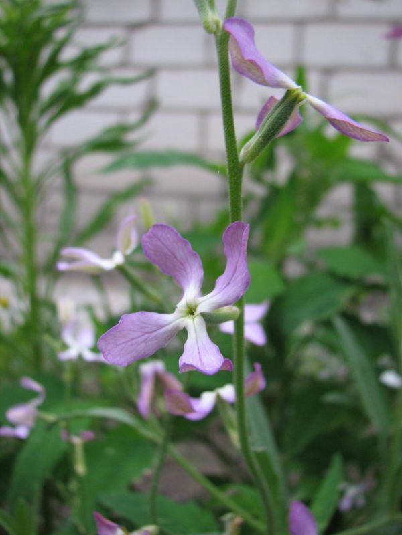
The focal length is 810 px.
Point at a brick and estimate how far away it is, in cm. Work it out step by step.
Position in the image: (345, 45)
Edge pixels: (304, 45), (387, 45)
Size in the image = 387 - 304 = 83 px
Actual size ≈ 24.0 cm
Depth = focal length * actual size / size in the image = 810 * 24.0 / 83 = 234.2 cm
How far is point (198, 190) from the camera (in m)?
2.562
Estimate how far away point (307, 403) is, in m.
1.408
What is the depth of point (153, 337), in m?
0.835
